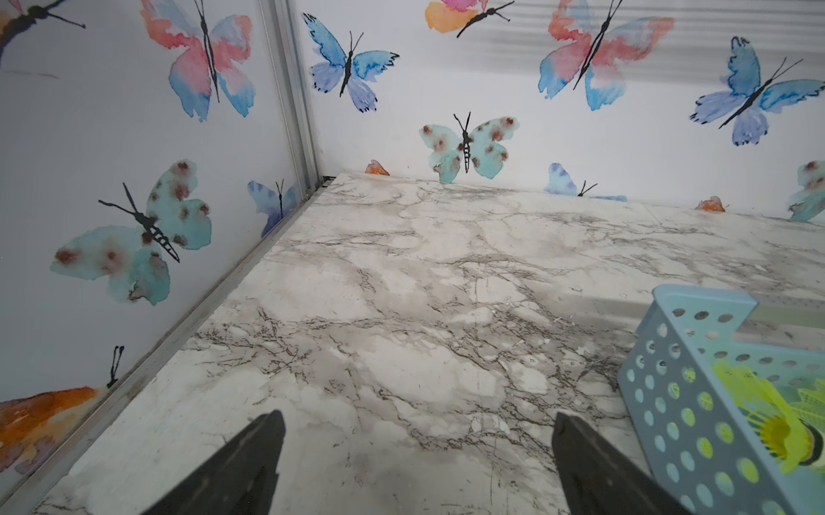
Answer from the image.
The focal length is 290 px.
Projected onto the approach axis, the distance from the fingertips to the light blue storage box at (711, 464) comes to 2.5 cm.
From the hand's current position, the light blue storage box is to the right.
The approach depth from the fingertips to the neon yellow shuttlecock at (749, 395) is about 8.4 cm.
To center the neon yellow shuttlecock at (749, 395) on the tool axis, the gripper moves 24.2 cm to the right and 8.8 cm down.
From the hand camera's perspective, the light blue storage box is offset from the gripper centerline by 6.4 cm down.
